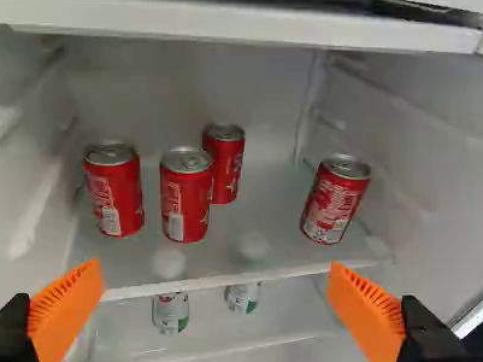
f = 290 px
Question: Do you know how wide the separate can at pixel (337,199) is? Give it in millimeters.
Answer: About 57 mm.

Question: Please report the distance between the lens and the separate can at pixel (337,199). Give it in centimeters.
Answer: I'd estimate 32.3 cm.

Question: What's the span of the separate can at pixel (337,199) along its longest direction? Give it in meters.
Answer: It's about 0.112 m long.

